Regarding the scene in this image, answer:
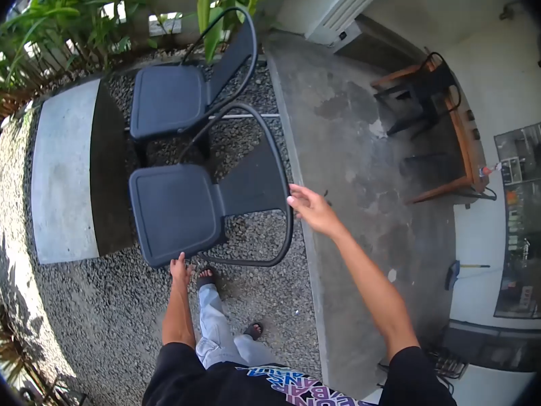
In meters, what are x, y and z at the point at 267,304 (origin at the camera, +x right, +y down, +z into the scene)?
(-0.018, 0.666, 1.250)

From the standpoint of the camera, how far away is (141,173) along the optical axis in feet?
2.316

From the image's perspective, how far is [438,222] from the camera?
1.631 meters

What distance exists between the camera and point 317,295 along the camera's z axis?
4.057 feet

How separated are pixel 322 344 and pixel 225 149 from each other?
153.1 centimetres

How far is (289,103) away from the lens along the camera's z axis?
1.238m

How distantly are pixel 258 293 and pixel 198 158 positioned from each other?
0.931 m

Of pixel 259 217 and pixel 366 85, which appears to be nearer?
pixel 259 217

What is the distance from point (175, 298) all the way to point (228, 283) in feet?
2.482

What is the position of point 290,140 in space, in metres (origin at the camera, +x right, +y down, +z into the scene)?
(0.125, -0.395, 1.269)

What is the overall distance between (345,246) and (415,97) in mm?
1790

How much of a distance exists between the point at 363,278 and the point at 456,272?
2.697 m

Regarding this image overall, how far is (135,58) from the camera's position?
1010mm

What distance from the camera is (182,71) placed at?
2.665 ft

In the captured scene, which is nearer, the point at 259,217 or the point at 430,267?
the point at 259,217

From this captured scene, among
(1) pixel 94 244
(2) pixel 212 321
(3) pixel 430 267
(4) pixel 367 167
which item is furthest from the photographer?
(3) pixel 430 267

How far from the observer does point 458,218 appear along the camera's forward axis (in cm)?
160.6

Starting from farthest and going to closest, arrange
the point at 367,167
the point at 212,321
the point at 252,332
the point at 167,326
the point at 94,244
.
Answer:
the point at 367,167 → the point at 252,332 → the point at 212,321 → the point at 94,244 → the point at 167,326

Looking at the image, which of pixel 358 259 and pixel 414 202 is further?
pixel 414 202

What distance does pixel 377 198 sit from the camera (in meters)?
1.383

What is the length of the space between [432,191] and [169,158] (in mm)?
1939

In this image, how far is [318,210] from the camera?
0.417 metres

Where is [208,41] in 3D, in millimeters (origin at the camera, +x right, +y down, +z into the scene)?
(-305, -787, 760)
